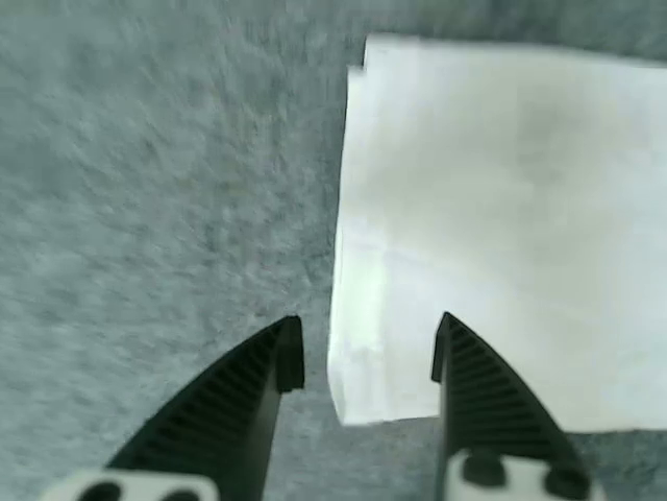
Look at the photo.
| the white shirt near 500,231 observed depth | 19 cm. |
| further back: point 152,444 or point 549,273 | Point 549,273. |
| measured depth of point 352,483 | 21 cm. |
